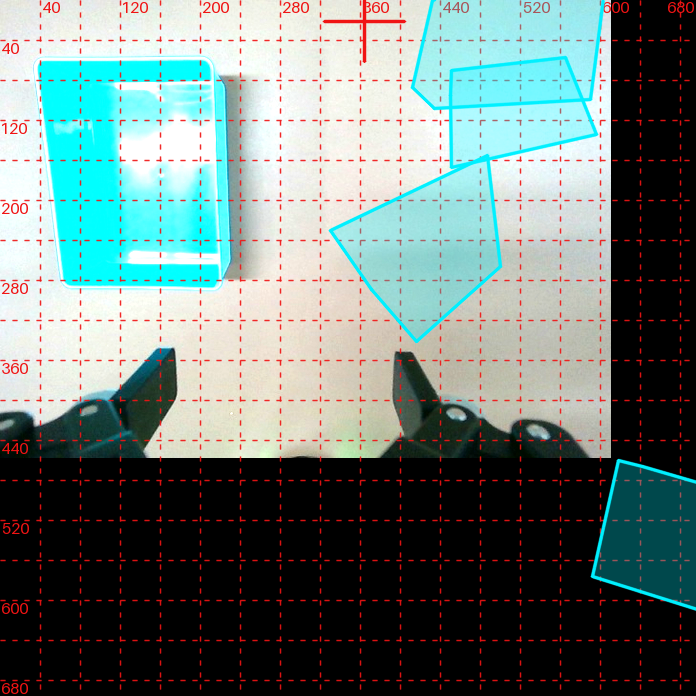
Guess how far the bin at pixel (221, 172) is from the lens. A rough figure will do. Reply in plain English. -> 562 millimeters.
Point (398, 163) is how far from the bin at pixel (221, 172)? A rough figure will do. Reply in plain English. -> Roughly 280 millimeters.
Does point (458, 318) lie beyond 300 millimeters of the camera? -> Yes
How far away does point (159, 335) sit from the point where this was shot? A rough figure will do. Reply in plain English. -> Somewhere near 664 millimeters.
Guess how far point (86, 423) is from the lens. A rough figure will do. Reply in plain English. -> Close to 99 millimeters.
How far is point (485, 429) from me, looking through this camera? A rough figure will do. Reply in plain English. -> Close to 103 millimeters.
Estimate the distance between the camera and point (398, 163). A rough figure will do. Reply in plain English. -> Depth: 597 millimeters.
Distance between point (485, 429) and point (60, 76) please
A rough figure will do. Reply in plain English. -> About 655 millimeters, straight-line.
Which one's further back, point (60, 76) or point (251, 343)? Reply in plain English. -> Point (251, 343) is farther.
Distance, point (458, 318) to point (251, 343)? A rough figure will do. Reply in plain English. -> ~369 millimeters
